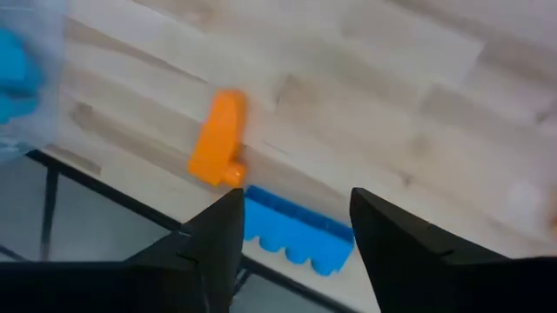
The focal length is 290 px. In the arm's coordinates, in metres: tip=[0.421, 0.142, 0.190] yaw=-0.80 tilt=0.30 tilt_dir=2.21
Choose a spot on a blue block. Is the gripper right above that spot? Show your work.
Blue block: pixel (292, 229)
Where the gripper would land: (344, 116)
Offset right in the image ≈ -0.041 m
Offset up in the image ≈ -0.119 m
Image right, in the arm's axes = (cos(yaw), sin(yaw)) = (cos(-0.80), sin(-0.80)) = (0.697, -0.717)
Image up, in the arm's axes = (-sin(yaw), cos(yaw)) = (0.717, 0.697)
Move = offset right · image right + offset up · image up = -0.041 · (0.697, -0.717) + (-0.119) · (0.717, 0.697) = (-0.114, -0.054) m
New position = tip + move = (0.421, 0.142) + (-0.114, -0.054) = (0.307, 0.088) m
Distance to move = √((-0.114)² + (-0.054)²) = 0.126 m
Lined up (within 0.02 m)? 0.126 ≥ 0.02, so no
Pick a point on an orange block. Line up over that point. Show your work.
Orange block: pixel (213, 166)
Where the gripper would land: (344, 116)
Offset right in the image ≈ -0.125 m
Offset up in the image ≈ -0.053 m
Image right, in the arm's axes = (cos(yaw), sin(yaw)) = (cos(-0.80), sin(-0.80)) = (0.697, -0.717)
Image up, in the arm's axes = (-sin(yaw), cos(yaw)) = (0.717, 0.697)
Move = offset right · image right + offset up · image up = -0.125 · (0.697, -0.717) + (-0.053) · (0.717, 0.697) = (-0.125, 0.053) m
New position = tip + move = (0.421, 0.142) + (-0.125, 0.053) = (0.296, 0.195) m
Distance to move = √((-0.125)² + 0.053²) = 0.136 m
Lined up to begin with (within 0.02 m)? 0.136 ≥ 0.02, so no
